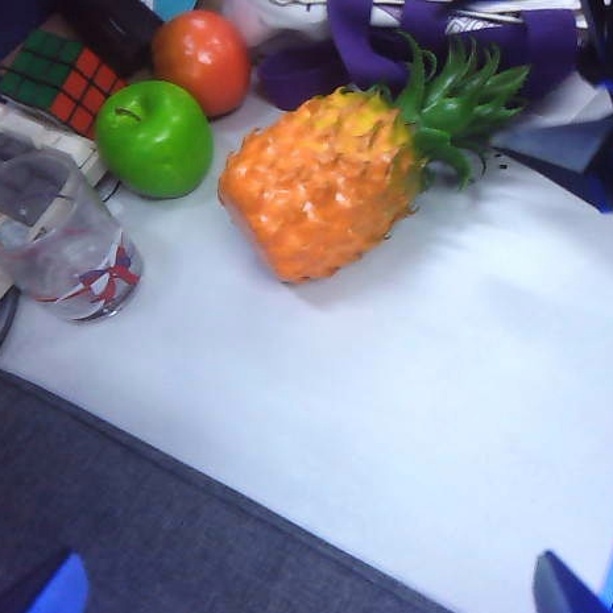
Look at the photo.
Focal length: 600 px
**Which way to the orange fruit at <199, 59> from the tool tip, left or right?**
left

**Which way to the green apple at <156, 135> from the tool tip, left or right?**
left

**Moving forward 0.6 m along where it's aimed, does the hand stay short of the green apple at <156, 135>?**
Nope.

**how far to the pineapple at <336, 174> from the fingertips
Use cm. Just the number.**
28.0

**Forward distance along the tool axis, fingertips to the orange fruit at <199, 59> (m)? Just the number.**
0.414

